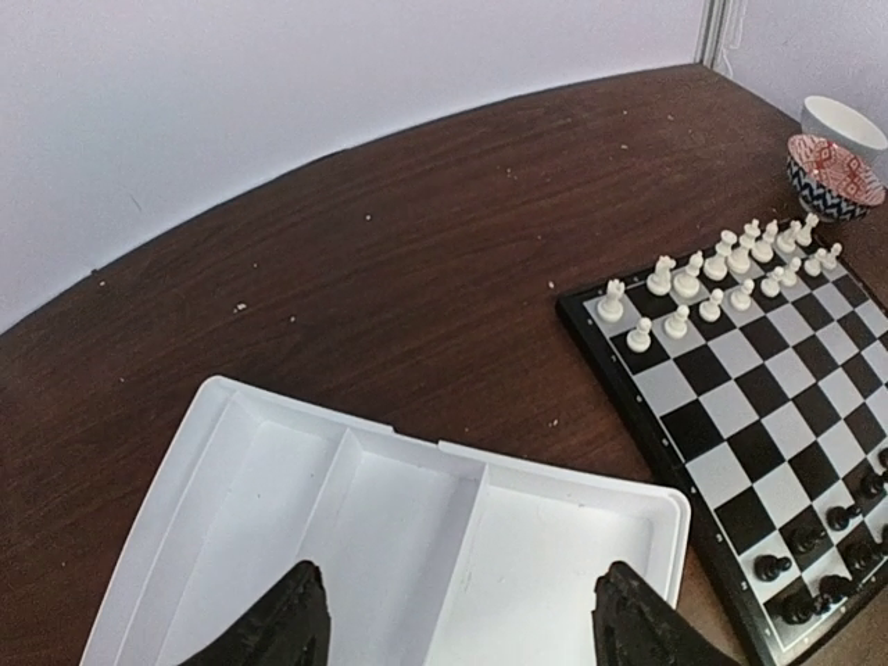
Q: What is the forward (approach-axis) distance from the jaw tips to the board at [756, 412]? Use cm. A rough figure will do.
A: I'd say 15 cm.
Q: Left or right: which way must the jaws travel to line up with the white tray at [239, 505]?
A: Should be left.
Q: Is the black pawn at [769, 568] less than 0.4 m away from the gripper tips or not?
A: yes
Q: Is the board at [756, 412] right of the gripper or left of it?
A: Hmm, right.
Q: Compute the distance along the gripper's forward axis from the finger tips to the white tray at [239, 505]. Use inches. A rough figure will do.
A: About 5 in along the axis.
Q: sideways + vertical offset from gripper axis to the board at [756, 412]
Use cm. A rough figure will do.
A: The in-plane displacement from the gripper axis to the board at [756, 412] amounts to 19 cm to the right and 6 cm down.
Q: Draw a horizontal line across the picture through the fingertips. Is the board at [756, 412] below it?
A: No.
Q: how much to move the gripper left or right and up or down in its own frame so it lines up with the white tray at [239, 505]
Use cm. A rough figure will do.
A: The gripper should go 14 cm to the left and 11 cm down.
